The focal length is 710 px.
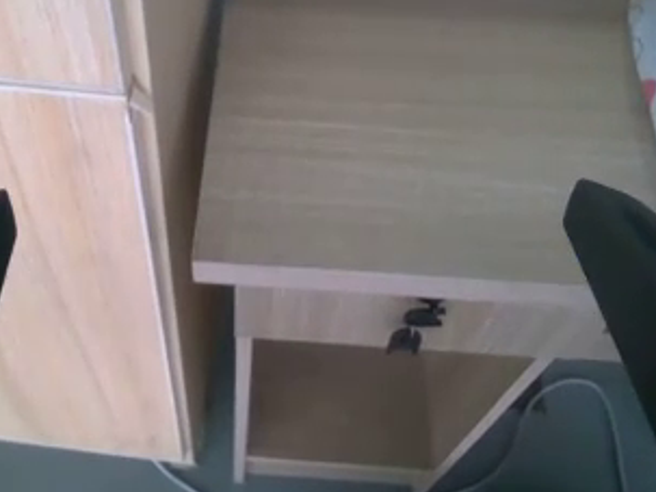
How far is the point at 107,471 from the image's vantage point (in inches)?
42.41

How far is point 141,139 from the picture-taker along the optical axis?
45.1 cm

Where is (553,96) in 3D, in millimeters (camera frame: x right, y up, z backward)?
(174, 119, -609)

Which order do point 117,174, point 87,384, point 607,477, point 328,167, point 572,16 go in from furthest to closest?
point 607,477, point 87,384, point 572,16, point 328,167, point 117,174

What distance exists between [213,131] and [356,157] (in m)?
0.11

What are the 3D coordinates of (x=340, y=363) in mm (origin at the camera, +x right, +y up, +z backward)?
(12, -175, -1098)

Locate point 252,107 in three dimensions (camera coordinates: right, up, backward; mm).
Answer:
(-62, 107, -560)

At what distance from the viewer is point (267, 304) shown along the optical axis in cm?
55.6

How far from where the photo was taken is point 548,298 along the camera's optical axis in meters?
0.52

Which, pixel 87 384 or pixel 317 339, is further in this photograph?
pixel 87 384

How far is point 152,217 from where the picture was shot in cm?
51.8

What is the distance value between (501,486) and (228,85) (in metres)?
0.84

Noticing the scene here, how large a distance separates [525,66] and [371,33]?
0.421 ft

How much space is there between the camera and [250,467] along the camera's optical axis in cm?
103.8

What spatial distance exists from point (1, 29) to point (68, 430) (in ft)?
2.29

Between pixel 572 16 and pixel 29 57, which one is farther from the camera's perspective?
pixel 572 16

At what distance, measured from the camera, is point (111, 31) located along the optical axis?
366 mm

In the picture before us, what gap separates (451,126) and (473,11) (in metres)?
0.14

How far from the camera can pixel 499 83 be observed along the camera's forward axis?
0.61m

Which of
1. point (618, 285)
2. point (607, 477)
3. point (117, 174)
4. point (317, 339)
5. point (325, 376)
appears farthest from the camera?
point (607, 477)

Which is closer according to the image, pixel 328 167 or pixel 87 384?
pixel 328 167

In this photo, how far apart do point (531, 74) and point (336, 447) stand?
23.90 inches

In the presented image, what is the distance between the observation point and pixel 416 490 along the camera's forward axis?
1.11 metres
